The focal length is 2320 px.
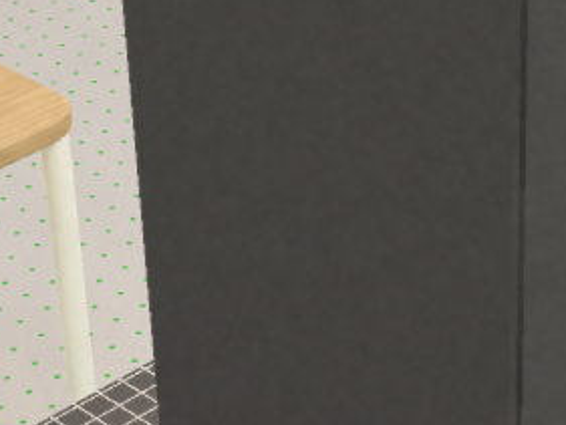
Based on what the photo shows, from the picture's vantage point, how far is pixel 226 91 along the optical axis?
1208 mm

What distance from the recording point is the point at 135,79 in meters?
1.24

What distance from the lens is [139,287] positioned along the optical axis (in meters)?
2.85

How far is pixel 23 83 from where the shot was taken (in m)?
2.33

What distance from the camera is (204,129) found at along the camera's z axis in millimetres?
1230

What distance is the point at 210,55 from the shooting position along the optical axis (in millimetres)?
1203

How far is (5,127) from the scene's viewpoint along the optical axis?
2258mm
